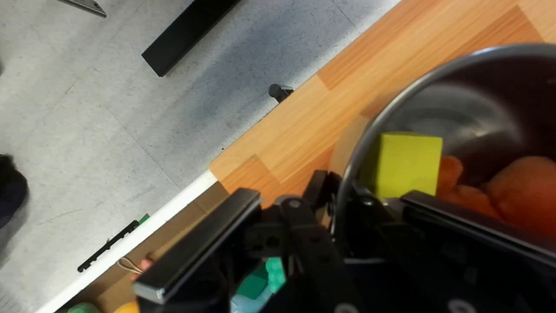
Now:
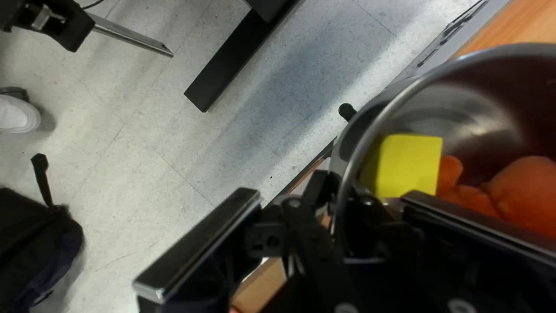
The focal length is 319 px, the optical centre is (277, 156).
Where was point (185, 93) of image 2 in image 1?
[142, 54]
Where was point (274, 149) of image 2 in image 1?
[228, 122]
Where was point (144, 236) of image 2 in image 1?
[91, 194]
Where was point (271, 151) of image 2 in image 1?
[225, 124]
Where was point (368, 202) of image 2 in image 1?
on the gripper
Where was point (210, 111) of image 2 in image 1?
[167, 76]
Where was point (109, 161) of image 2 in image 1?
[59, 114]
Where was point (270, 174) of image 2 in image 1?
[222, 146]
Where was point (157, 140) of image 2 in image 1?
[110, 99]
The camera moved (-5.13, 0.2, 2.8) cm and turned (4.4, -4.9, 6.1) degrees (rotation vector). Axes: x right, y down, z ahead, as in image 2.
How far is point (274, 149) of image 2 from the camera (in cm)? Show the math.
Match in image 1: (228, 122)
Lens distortion: small
Without the rotation = (228, 122) rotated by (-4.4, 4.9, -6.1) degrees = (254, 151)
Shift in x = 254 - 274 = -20 px
Pixels from centre = 254 - 277 = -23 px
Depth = (focal length * move right - pixels from centre * move ahead) / shift = (319 * (-5.13) - (-23) * 2.8) / (-20) = (-1636.47 - (-64.4)) / (-20) = -1572.07 / (-20) = 78.6 cm
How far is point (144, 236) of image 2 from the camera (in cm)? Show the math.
Match in image 1: (91, 194)
Lens distortion: small
Without the rotation = (91, 194) rotated by (-4.4, 4.9, -6.1) degrees = (130, 235)
Shift in x = 130 - 144 = -14 px
Pixels from centre = 130 - 277 = -147 px
Depth = (focal length * move right - pixels from centre * move ahead) / shift = (319 * (-5.13) - (-147) * 2.8) / (-14) = (-1636.47 - (-411.6)) / (-14) = -1224.87 / (-14) = 87.5 cm
